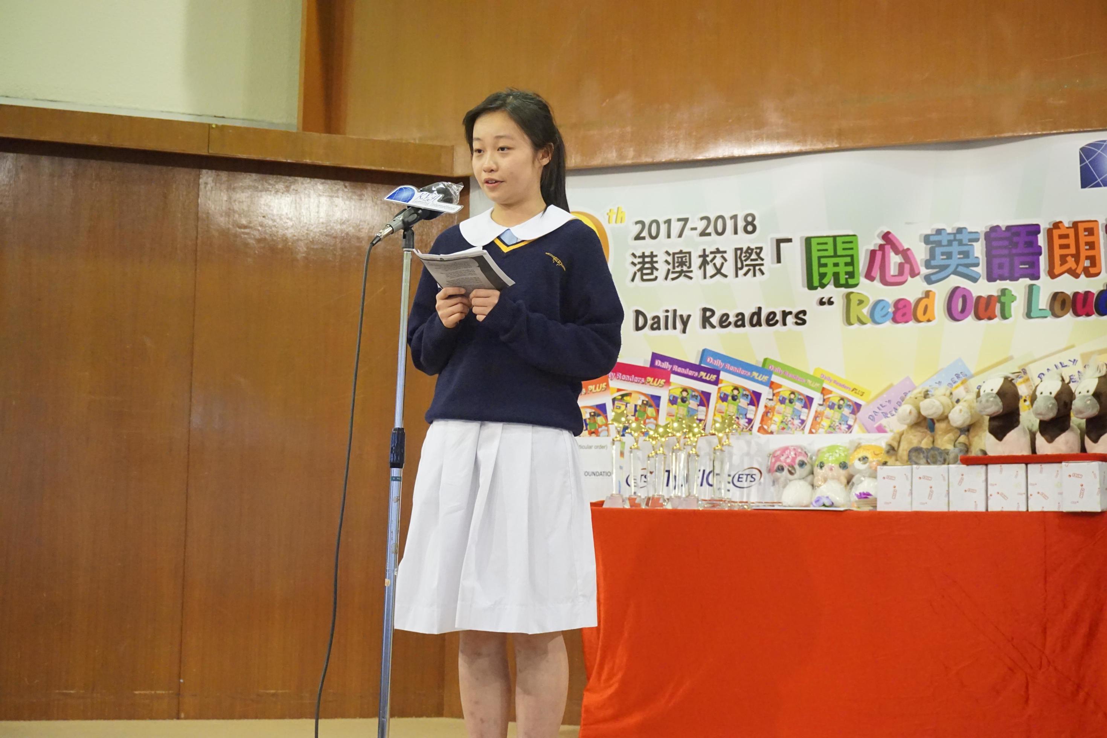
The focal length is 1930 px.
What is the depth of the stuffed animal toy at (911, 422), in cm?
496.7
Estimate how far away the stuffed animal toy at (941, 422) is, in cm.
493.2
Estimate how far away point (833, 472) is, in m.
5.03
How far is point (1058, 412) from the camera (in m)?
4.76
